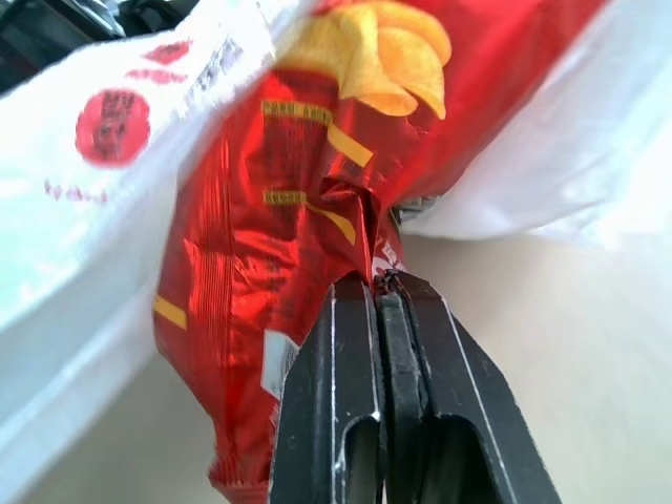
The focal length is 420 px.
> camera to the spot at pixel x=404, y=166 distance pls
Measure in m. A rough figure will do.
0.09
> Depth to the spot at pixel x=406, y=362, please. Measure in m. A rough figure will do.
0.06
> how far the spot at pixel x=319, y=137 from the spot at pixel x=462, y=110
Measure in m. A rough figure will do.
0.04
